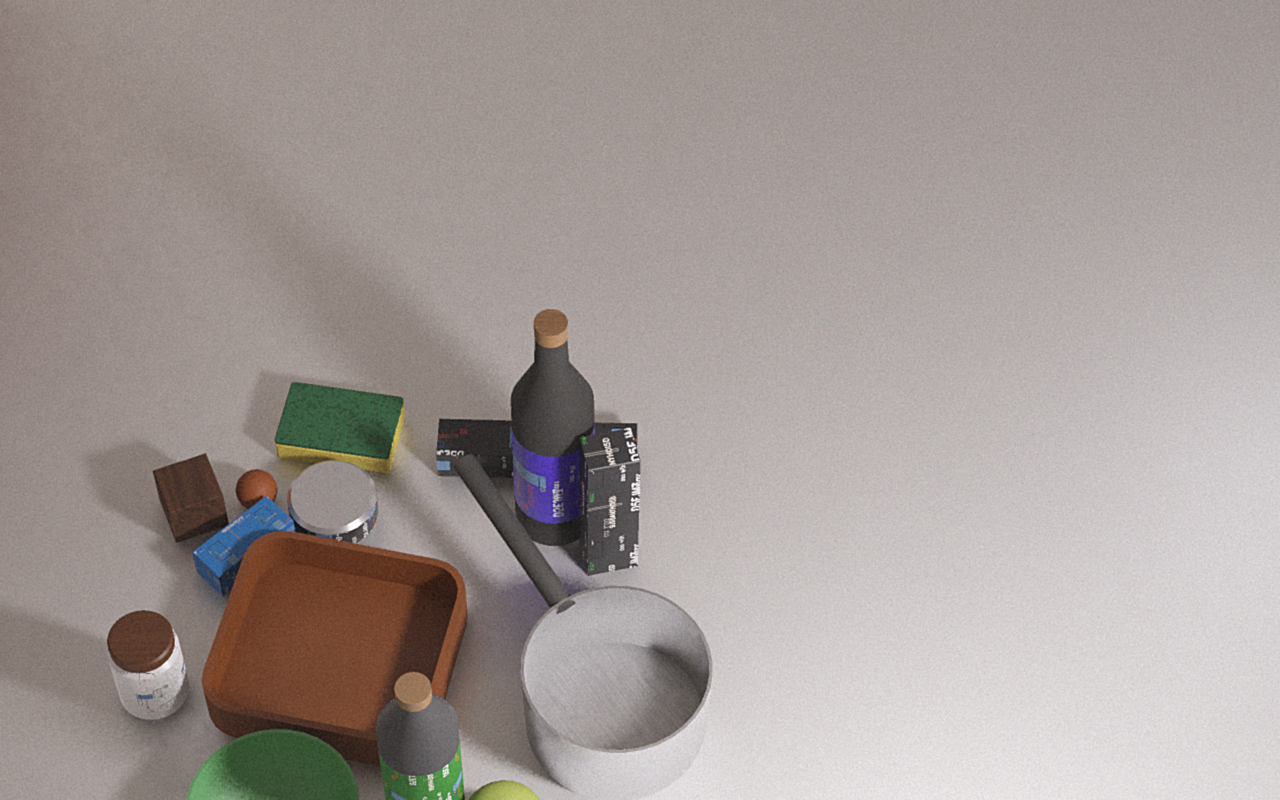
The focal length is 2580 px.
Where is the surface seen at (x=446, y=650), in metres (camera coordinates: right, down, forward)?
(-0.175, 0.227, 2.338)

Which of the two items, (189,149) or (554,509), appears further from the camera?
(189,149)

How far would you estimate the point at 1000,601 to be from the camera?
2.43 metres

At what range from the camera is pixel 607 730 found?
7.686 feet

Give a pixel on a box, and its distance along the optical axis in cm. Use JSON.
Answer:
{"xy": [235, 543], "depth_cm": 241.6}

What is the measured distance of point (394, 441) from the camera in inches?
98.75

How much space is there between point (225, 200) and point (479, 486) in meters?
0.54

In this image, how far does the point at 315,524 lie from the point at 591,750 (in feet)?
1.25

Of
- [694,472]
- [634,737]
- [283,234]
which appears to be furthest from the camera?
[283,234]

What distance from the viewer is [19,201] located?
8.871 feet

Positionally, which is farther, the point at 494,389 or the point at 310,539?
the point at 494,389

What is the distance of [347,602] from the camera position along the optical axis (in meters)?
2.42

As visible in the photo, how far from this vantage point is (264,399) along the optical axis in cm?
255.9

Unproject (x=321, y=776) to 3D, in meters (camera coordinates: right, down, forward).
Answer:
(-0.283, 0.335, 2.292)

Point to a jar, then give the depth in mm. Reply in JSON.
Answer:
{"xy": [147, 665], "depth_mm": 2269}

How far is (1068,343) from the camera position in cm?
261.5

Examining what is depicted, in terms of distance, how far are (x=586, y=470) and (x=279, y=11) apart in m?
0.83

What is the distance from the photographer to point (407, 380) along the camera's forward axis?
2575 mm

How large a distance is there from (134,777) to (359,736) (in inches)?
8.28
